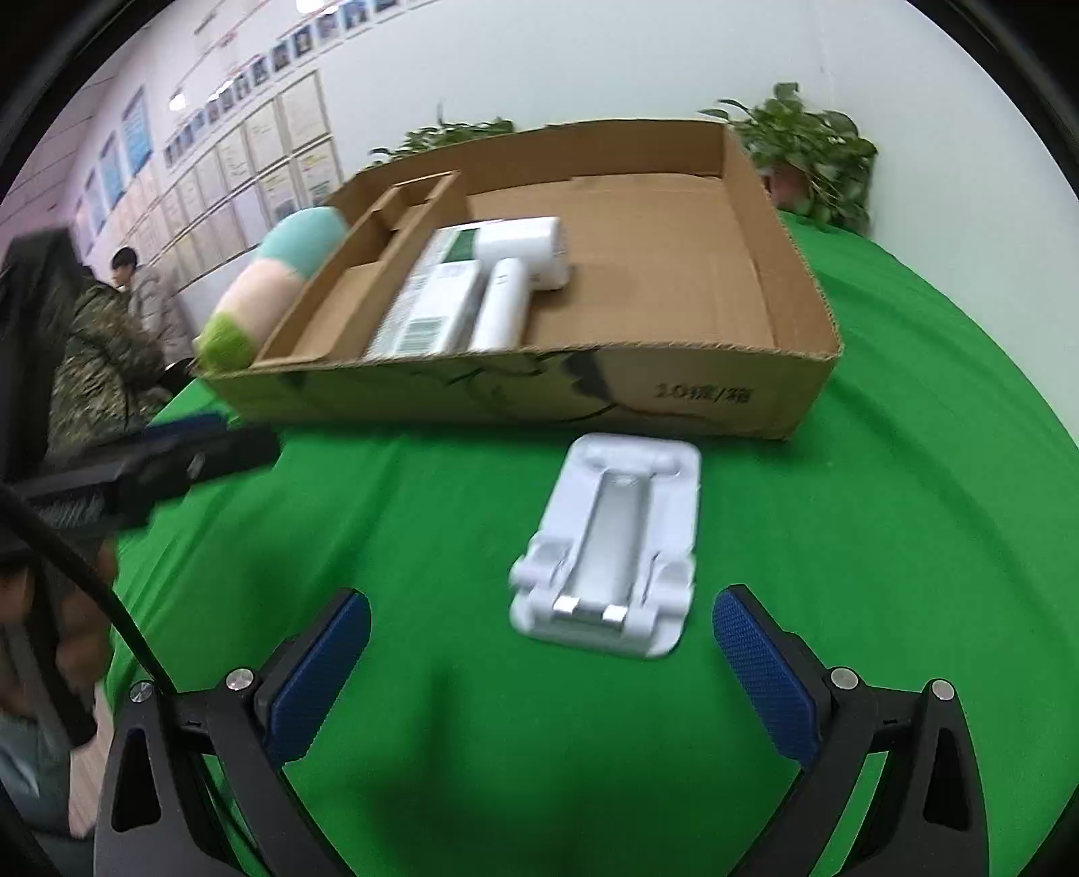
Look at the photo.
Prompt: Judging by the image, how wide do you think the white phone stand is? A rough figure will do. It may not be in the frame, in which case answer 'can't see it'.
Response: 7 centimeters.

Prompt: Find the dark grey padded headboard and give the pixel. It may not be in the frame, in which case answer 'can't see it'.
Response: can't see it

